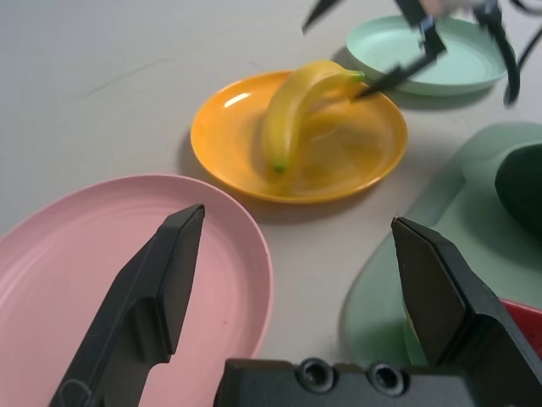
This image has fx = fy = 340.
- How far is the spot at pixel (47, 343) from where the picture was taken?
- 0.22 metres.
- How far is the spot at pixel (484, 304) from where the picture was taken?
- 0.08 metres.
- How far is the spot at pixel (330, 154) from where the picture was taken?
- 0.31 metres.
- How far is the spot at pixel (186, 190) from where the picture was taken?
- 0.27 metres.
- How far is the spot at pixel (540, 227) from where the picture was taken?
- 0.22 metres.
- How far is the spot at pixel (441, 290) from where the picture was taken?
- 0.09 metres.
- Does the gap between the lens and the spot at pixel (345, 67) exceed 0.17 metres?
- Yes.
